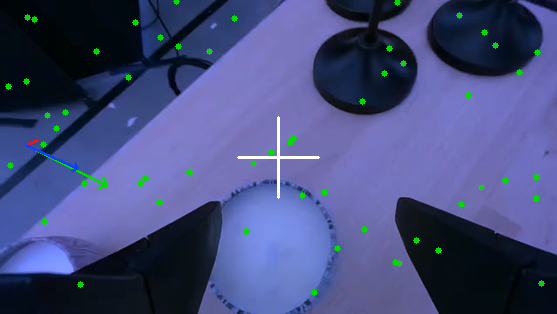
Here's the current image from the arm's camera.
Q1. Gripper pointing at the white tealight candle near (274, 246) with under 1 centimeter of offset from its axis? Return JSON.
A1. {"value": false}

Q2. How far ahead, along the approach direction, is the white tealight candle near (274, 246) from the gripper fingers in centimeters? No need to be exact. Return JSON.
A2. {"value_cm": 1}

